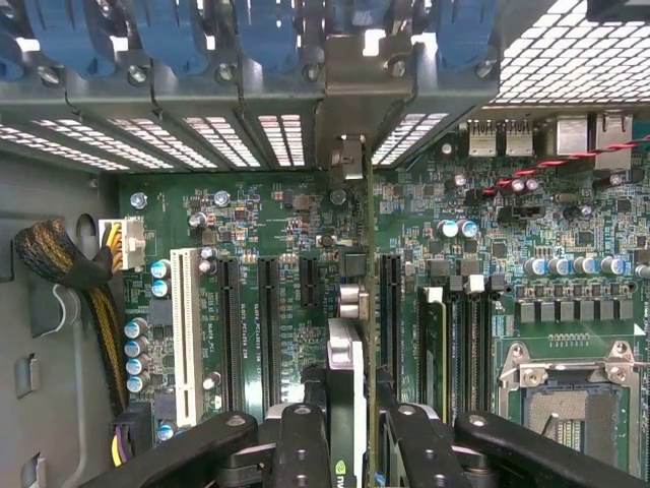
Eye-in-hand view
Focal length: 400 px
- Which is at less depth: the empty processor socket @ x=569, y=408 or the spot at x=209, y=48? Reply in plain English.
- Should be the spot at x=209, y=48.
- Which lies at a shorter distance from the camera: the gpu @ x=346, y=398 or the motherboard @ x=253, y=219? Reply in plain English.
- The gpu, it seems.
- The spot at x=583, y=86 — depth? Reply in plain English.
- Around 14.9 centimeters.
- Give me the depth of the spot at x=443, y=387. Reply in plain English.
- Roughly 20.1 centimeters.
- Need to know the nearer one: the spot at x=546, y=207 or the spot at x=67, y=270. Reply in plain English.
- Should be the spot at x=67, y=270.
- What's the spatial distance between the empty processor socket @ x=569, y=408 and the gpu @ x=346, y=398? Reply in plain English.
- About 15.5 centimeters, straight-line.
- Range to the spot at x=482, y=164? Reply in plain English.
- Depth: 20.6 centimeters.
